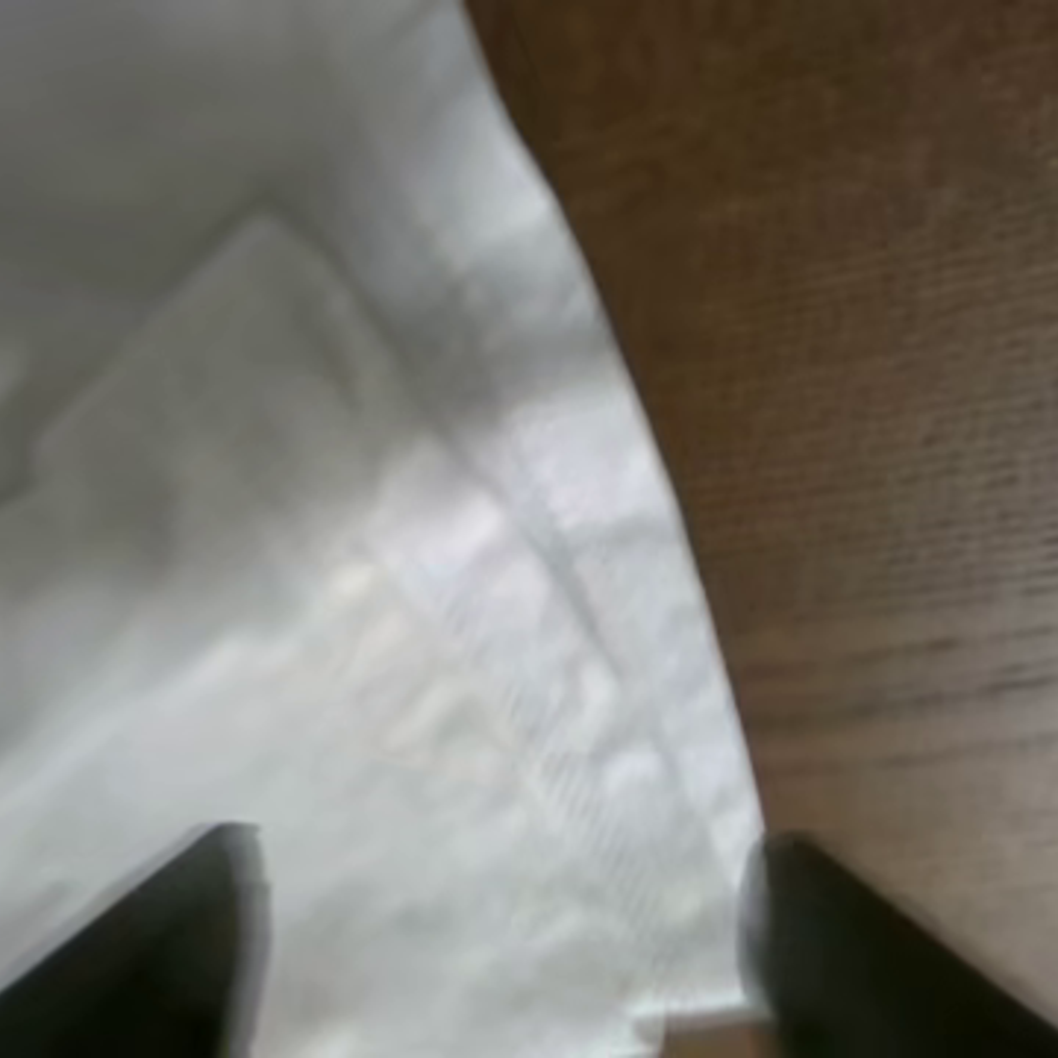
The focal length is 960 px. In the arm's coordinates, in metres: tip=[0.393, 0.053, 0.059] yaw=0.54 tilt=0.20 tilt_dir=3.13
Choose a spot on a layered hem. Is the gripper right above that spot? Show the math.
Layered hem: pixel (456, 592)
Spot straight below the gripper: (572, 606)
Error right in the picture ~ -0.019 m
Error up in the picture ~ 0.001 m
Picture right, in the arm's axes = (cos(yaw), sin(yaw)) = (cos(0.54), sin(0.54)) = (0.858, 0.514)
Picture up, in the arm's axes = (-sin(yaw), cos(yaw)) = (-0.514, 0.858)
Move = error right * picture right + error up * picture up = -0.019 * (0.858, 0.514) + 0.001 * (-0.514, 0.858) = (-0.017, -0.009) m
Target = tip + move = (0.393, 0.053) + (-0.017, -0.009) = (0.376, 0.044) m
Distance to move = sqrt((-0.017)**2 + (-0.009)**2) = 0.019 m
Lined up (within 0.02 m)? 0.019 < 0.02, so yes
